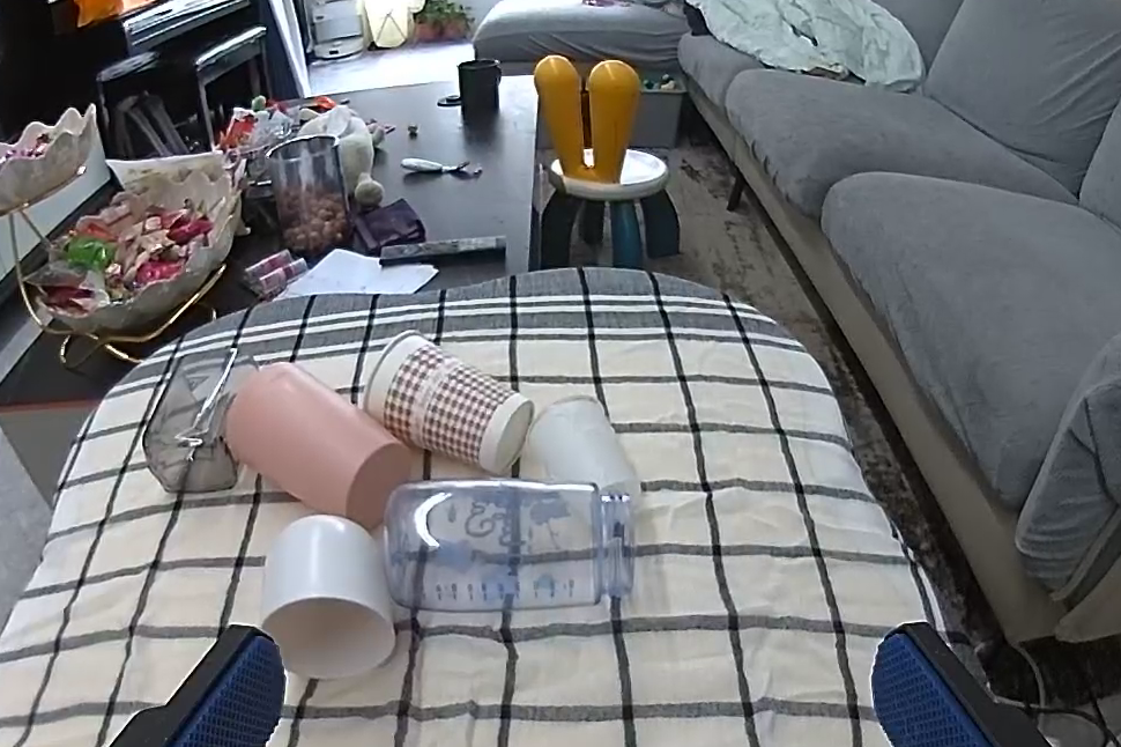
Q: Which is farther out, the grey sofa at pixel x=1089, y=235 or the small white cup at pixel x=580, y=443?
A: grey sofa
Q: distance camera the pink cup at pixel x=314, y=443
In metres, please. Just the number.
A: 0.397
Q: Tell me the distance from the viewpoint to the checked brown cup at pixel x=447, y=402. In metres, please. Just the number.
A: 0.428
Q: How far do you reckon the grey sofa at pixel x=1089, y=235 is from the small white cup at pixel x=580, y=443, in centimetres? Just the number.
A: 109.0
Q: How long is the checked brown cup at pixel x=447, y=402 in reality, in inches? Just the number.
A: 4.3
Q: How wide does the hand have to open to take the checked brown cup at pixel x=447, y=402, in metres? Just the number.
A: 0.061
